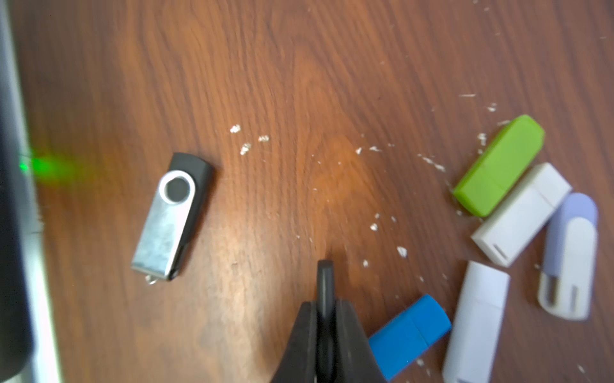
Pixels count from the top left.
The longest side of the white capped drive @ x=522, y=215 is approximately six centimetres.
Looking through the camera, the thin black stick is about nine centimetres away.
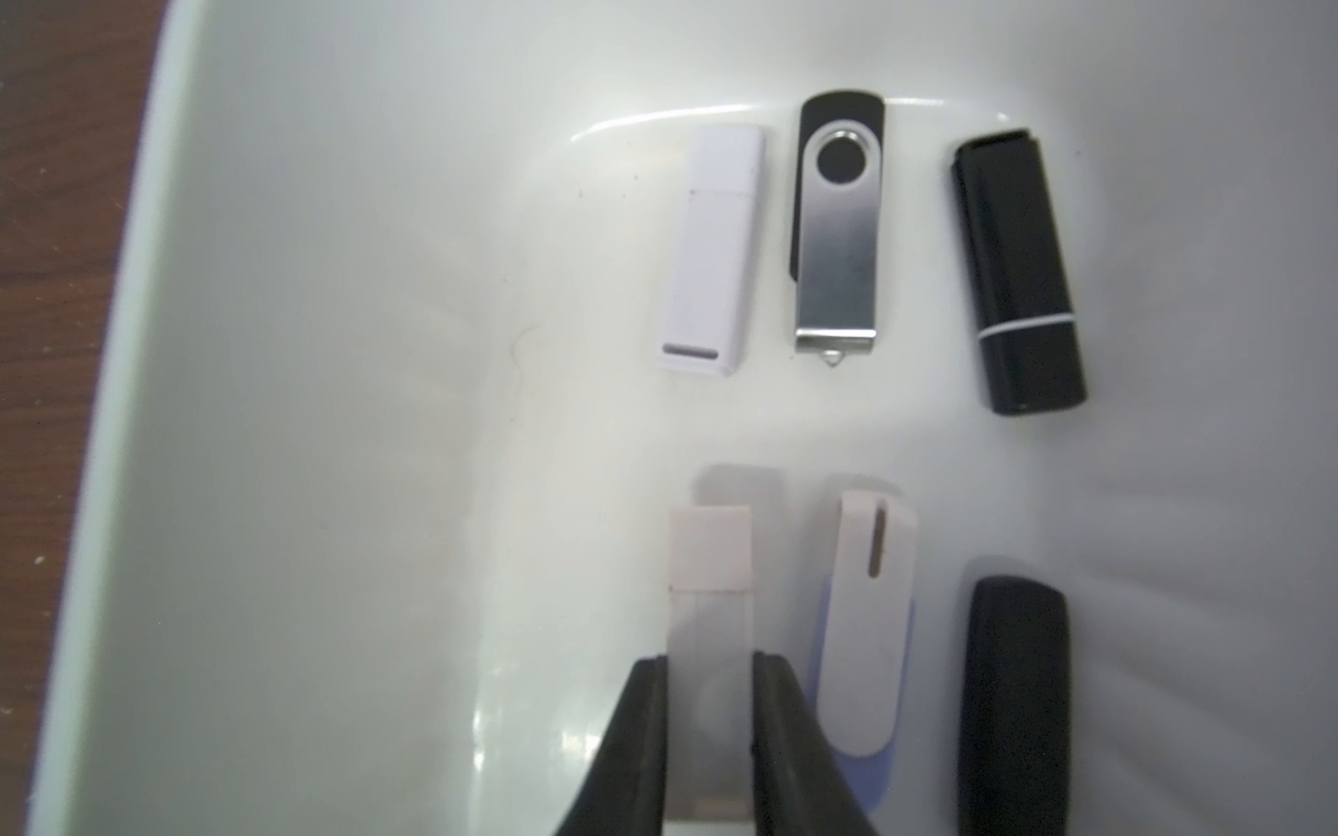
The longest side of the silver swivel is approximately six centimetres.
Looking through the camera, the silver swivel is about eleven centimetres away.
